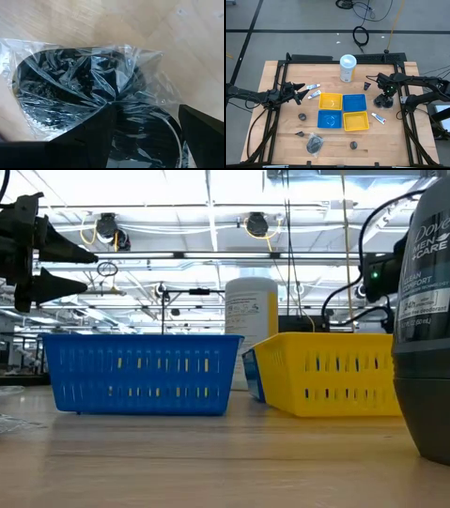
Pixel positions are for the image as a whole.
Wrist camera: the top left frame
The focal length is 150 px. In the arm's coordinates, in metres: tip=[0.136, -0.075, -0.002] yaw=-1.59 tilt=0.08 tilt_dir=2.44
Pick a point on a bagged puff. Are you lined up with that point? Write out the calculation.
Bagged puff: at (76, 88)
Going straight down, the gripper lands at: (146, 109)
Offset right in the picture: about -0.050 m
Offset up in the picture: about 0.014 m
Picture right, in the arm's axes = (cos(yaw), sin(yaw)) = (cos(-1.59), sin(-1.59)) = (-0.019, -1.000)
Picture up, in the arm's axes = (-sin(yaw), cos(yaw)) = (1.000, -0.019)
Move = offset right * picture right + offset up * picture up = -0.050 * (-0.019, -1.000) + 0.014 * (1.000, -0.019) = (0.015, 0.050) m
Goal = tip + move = (0.136, -0.075) + (0.015, 0.050) = (0.151, -0.025) m
Length of the move = sqrt(0.015^2 + 0.050^2) = 0.052 m
Lined up (within 0.02 m)? 0.052 >= 0.02, so no
